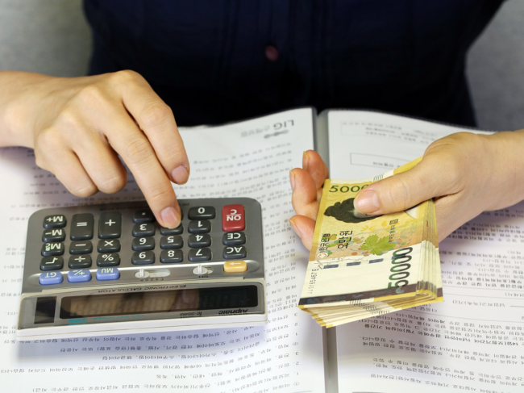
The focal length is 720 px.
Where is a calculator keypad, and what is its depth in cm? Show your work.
Position in the image: (140, 243)
Endpoints: (40, 252), (245, 235)
Size in pixels = √((245 - 40)² + (252 - 235)²) = 206 px
Real size ≈ 12.5 cm
Distance = focal length · real size / size in pixels = 720 · 12.5 / 206 = 43.7 cm
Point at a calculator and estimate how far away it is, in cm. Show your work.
Position in the image: (142, 270)
Endpoints: (23, 280), (263, 258)
Size in pixels = √((263 - 23)² + (280 - 258)²) = 241 px
Real size ≈ 14.3 cm
Distance = focal length · real size / size in pixels = 720 · 14.3 / 241 = 42.7 cm
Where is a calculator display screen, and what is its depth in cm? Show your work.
Position in the image: (158, 301)
Endpoints: (61, 307), (256, 294)
Size in pixels = √((256 - 61)² + (307 - 294)²) = 195 px
Real size ≈ 11.2 cm
Distance = focal length · real size / size in pixels = 720 · 11.2 / 195 = 41.4 cm
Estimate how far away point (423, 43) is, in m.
0.571
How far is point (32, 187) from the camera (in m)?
0.487
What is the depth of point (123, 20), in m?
0.572
